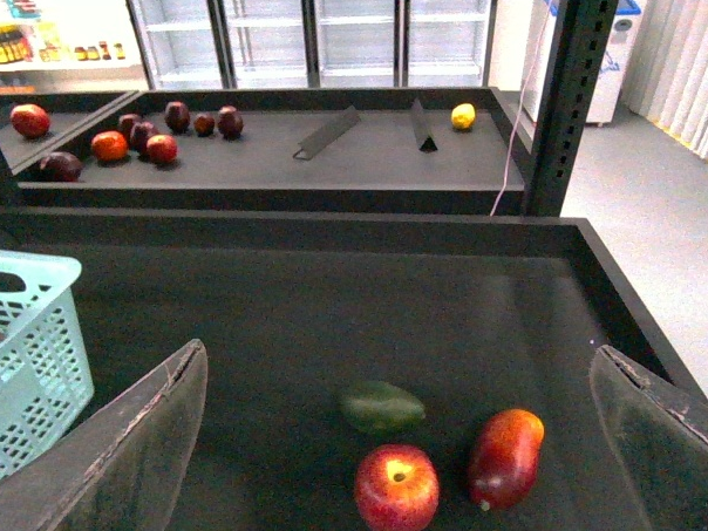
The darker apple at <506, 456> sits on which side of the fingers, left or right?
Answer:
Right
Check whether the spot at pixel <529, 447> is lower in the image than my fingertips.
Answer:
Yes
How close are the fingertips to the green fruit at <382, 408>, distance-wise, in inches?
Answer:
Roughly 17.5 in
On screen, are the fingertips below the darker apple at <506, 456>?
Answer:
No
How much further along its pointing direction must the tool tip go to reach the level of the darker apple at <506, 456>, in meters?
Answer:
Roughly 0.224 m
